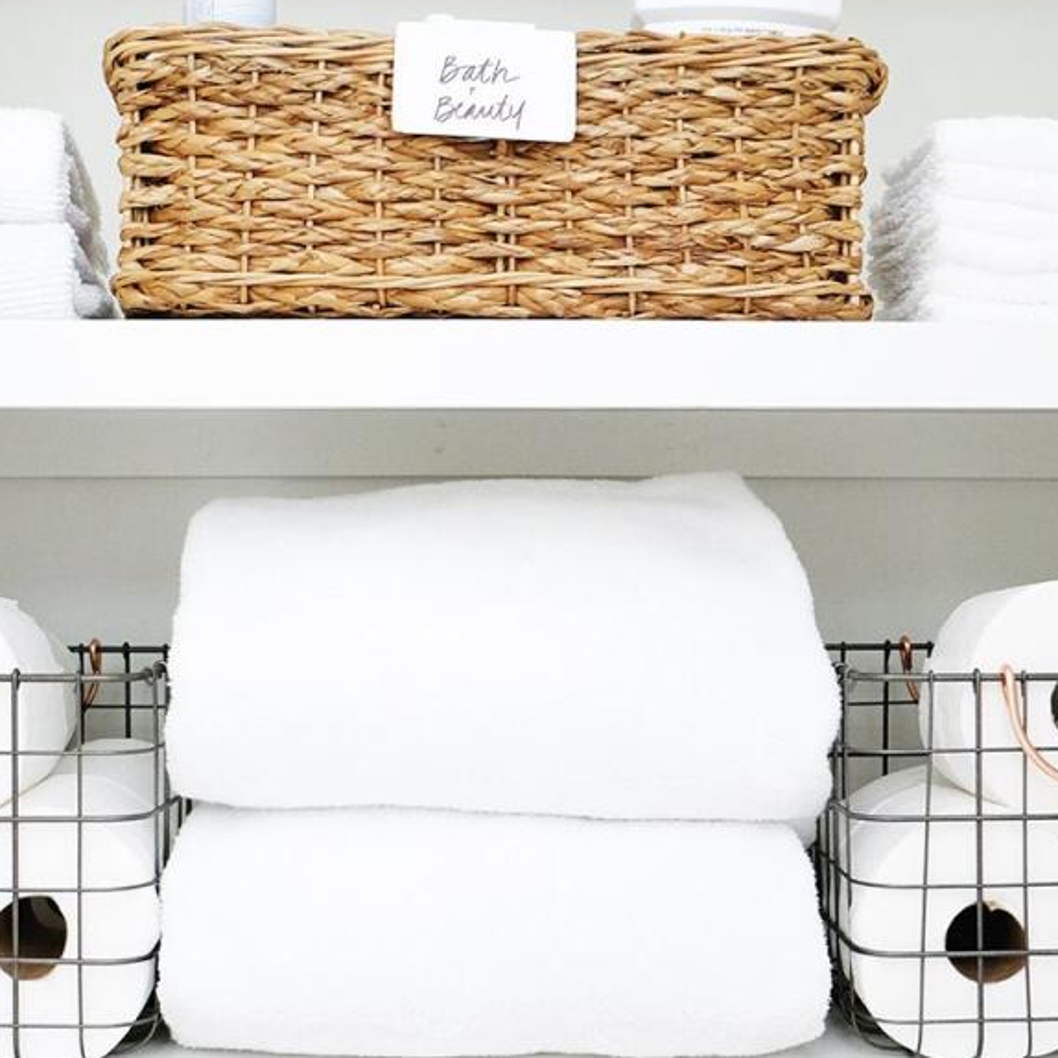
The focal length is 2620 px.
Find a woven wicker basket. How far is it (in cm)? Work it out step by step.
Pixel: (491, 220)
Edges: (129, 181), (861, 181)
Apparent size = 861 - 129 = 732 px
Real size ~ 34.8 cm
Distance = focal length * real size / apparent size = 2620 * 34.8 / 732 = 124.6 cm
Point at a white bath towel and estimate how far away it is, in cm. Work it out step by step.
Pixel: (504, 651)
Edges: (174, 647), (828, 662)
Apparent size = sqrt((828 - 174)**2 + (662 - 647)**2) = 654 px
Real size ~ 30.9 cm
Distance = focal length * real size / apparent size = 2620 * 30.9 / 654 = 123.8 cm
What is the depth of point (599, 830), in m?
1.255
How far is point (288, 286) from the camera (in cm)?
124.2
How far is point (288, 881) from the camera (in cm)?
123.3
